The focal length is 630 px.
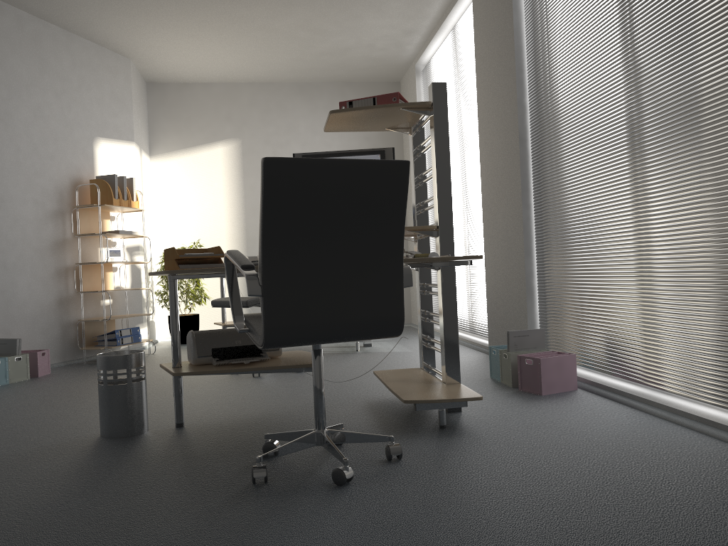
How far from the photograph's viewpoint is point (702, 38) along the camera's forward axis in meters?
2.47

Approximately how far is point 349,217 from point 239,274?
990 mm

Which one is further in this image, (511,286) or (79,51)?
(79,51)

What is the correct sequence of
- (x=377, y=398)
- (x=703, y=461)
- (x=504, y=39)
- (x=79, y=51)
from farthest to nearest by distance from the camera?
(x=79, y=51), (x=504, y=39), (x=377, y=398), (x=703, y=461)

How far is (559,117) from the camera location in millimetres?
3707

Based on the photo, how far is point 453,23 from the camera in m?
5.79

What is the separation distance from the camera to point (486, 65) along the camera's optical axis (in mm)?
4692

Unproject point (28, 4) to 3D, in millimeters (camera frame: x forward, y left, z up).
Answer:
(5133, 2729, 2185)

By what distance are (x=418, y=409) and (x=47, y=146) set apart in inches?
172

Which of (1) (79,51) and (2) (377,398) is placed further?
(1) (79,51)

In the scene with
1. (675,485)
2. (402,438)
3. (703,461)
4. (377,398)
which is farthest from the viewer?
(377,398)

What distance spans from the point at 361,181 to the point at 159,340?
5.80 m

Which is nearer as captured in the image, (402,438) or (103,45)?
(402,438)

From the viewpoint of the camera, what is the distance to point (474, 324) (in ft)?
18.0

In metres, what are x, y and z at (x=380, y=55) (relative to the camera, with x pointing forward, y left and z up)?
(6.75, -0.18, 2.33)

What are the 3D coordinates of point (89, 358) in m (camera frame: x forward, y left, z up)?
(5.75, 2.50, -0.78)

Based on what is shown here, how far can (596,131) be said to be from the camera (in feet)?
10.9

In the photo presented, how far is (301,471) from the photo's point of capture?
7.21 ft

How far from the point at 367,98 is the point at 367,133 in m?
4.63

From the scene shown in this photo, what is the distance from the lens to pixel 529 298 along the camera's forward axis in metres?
4.16

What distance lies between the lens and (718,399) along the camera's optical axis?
8.14 feet

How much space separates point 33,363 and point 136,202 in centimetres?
180

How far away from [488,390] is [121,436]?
1886 mm
